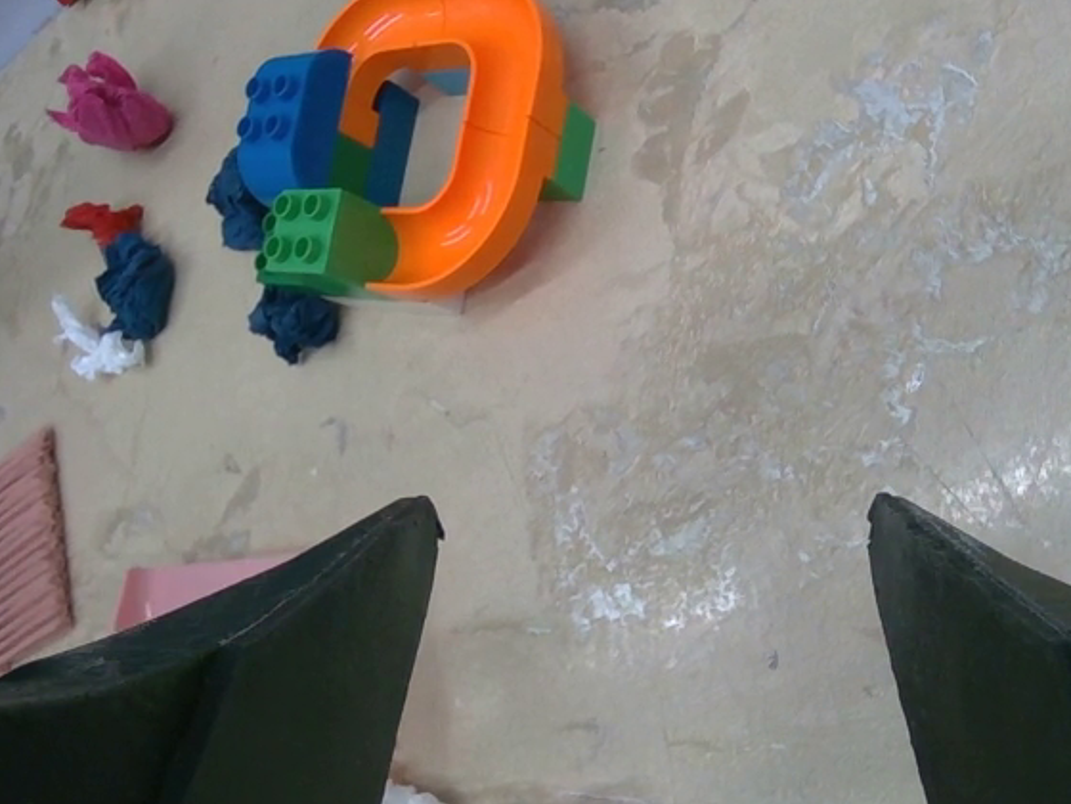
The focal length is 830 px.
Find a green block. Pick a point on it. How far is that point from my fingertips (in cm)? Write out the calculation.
Where the fingertips would meet: at (643, 561), depth ≈ 14.8 cm
Green block: at (331, 238), depth ≈ 29.5 cm
Forward = object depth − fingertip depth = 29.5 − 14.8 = 14.7 cm
Right of the fingertips ≈ -11.3 cm
Down from the fingertips ≈ -8.9 cm
Distance = √(forward² + right² + down²) = √(14.7² + (-11.3)² + (-8.9)²) = 20.6 cm
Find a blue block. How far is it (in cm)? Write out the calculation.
Pixel: (297, 85)
Edges: (274, 199), (302, 55)
Span in the image = √((302 − 274)² + (199 − 55)²) = 147 px
Actual span ≈ 5.7 cm
Depth = focal length × actual span ÷ span in the image = 830 × 5.7 ÷ 147 = 32.2 cm
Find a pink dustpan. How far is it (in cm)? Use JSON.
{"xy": [157, 588], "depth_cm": 39.9}
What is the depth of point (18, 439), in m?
0.478
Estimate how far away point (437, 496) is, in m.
0.328
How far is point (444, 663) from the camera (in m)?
0.314
